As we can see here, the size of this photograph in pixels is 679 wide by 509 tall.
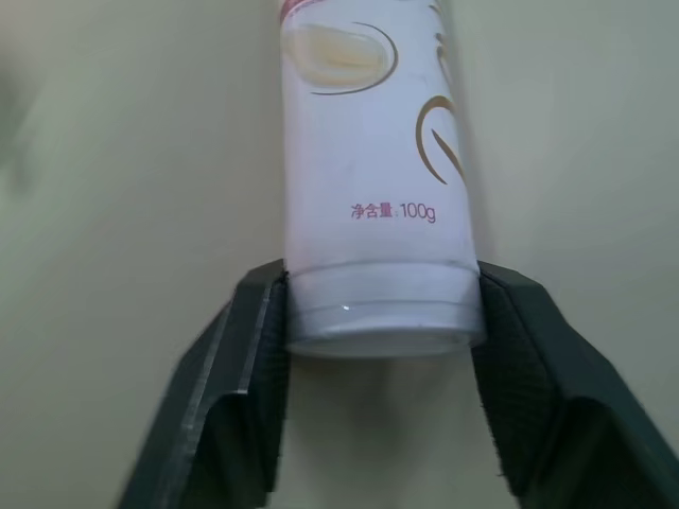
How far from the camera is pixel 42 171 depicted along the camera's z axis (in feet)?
0.41

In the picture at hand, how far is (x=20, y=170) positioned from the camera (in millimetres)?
125

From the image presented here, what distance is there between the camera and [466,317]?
77mm

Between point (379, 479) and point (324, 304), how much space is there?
0.140ft

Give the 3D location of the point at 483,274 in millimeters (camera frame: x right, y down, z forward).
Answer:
(30, 4, 85)

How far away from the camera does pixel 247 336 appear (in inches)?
2.61

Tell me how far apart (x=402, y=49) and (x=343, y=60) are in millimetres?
14

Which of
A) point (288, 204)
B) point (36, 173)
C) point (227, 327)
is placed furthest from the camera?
point (36, 173)

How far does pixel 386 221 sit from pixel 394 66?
1.54 inches

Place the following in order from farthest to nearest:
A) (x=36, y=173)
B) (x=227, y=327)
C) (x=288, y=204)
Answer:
(x=36, y=173)
(x=288, y=204)
(x=227, y=327)

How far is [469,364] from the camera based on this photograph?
3.77 inches

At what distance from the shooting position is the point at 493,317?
0.255ft

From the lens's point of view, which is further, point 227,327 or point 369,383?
point 369,383

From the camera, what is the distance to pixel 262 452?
67 mm

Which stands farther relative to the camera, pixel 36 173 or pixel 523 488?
pixel 36 173

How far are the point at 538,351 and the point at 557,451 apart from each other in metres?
0.01

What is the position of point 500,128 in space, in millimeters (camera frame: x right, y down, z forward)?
(48, -36, 120)

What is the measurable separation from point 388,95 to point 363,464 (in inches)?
3.16

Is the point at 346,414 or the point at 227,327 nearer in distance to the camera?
the point at 227,327

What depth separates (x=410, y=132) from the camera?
0.09 metres

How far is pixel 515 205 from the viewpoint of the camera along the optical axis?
0.366ft

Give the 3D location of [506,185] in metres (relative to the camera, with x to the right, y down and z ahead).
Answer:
(0.047, -0.019, 0.113)
